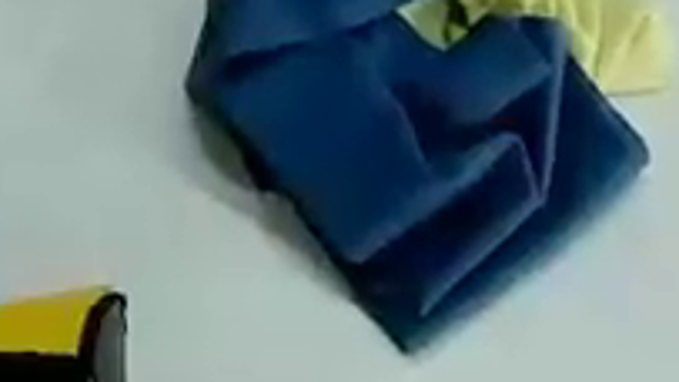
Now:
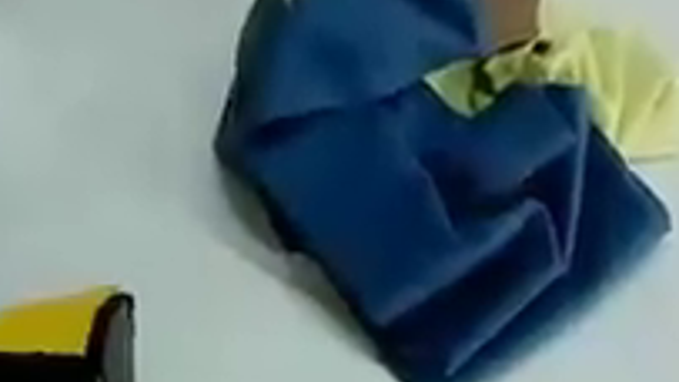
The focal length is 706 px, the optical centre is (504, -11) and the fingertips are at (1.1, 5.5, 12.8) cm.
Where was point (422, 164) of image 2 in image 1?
[395, 95]
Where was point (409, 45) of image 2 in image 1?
out of view
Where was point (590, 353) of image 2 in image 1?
[568, 291]
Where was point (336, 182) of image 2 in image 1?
[307, 116]
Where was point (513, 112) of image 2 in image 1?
[487, 43]
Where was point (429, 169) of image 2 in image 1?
[402, 100]
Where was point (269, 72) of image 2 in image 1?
[239, 7]
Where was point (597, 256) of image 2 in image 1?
[573, 190]
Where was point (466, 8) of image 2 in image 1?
out of view
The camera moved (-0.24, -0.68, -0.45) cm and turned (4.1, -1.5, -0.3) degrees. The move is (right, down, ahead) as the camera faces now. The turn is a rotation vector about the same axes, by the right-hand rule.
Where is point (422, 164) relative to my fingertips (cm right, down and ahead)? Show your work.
Match in image 1: (395, 95)
Lens distortion: too large to triangulate
Estimated depth ≈ 23.5 cm
Right of the camera ≈ -2.8 cm
Down from the camera ≈ 6.0 cm
Offset = (right, down, depth) - fingertips = (-2.8, 6.0, 23.5) - (1.1, 5.5, 12.8) = (-3.9, 0.5, 10.7) cm
Between the fingers? no
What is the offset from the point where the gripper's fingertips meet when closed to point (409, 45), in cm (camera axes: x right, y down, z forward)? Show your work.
Match in image 1: out of view, so can't triangulate
Estimated depth ≈ 25.1 cm
Right of the camera = (x - centre x) · depth / focal length = (409 - 504) · 25.1 / 706 = -3.4 cm
Down from the camera = (y - centre y) · depth / focal length = (45 - (-11)) · 25.1 / 706 = 2.0 cm
Offset = (right, down, depth) - fingertips = (-3.4, 2.0, 25.1) - (1.1, 5.5, 12.8) = (-4.5, -3.5, 12.3) cm
Between the fingers? no
